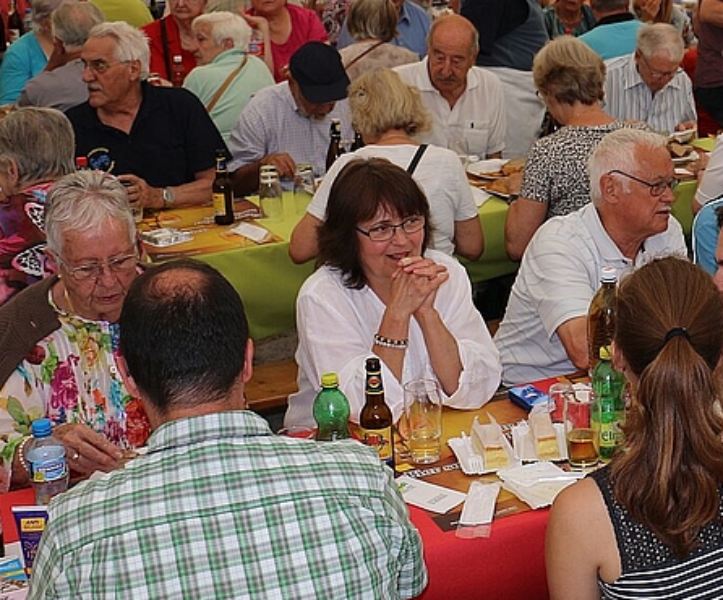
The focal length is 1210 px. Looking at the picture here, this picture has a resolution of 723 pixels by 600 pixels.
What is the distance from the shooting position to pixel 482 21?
629 cm

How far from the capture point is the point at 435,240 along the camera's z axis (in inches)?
164

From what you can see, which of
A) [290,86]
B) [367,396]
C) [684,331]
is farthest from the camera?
[290,86]

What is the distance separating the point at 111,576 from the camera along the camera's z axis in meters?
1.57

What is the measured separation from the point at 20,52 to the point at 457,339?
4.09 m

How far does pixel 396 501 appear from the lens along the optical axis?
175 centimetres

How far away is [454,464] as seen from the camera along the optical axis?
2.59 meters

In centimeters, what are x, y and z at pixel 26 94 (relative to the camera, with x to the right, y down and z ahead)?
(-155, -95, 556)

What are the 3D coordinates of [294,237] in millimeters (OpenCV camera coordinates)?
(-224, -208, 4012)

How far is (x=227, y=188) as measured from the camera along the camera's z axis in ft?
14.4

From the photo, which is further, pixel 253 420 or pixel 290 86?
pixel 290 86

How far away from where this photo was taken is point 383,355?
2.93 meters

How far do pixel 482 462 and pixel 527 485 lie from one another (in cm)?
13

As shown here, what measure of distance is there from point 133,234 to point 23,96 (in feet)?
9.84

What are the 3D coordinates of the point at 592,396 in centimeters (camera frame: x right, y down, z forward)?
(51, 21, 269)

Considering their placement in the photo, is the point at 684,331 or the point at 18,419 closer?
the point at 684,331

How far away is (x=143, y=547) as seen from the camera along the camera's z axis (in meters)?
1.57

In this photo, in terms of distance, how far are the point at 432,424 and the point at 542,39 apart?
416 cm

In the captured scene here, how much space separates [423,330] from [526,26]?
12.5ft

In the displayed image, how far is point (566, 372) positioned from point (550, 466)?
0.90m

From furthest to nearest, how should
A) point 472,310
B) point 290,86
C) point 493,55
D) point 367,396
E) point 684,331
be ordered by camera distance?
point 493,55 → point 290,86 → point 472,310 → point 367,396 → point 684,331

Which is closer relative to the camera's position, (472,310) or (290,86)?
(472,310)

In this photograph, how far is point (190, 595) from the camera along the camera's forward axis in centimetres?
158
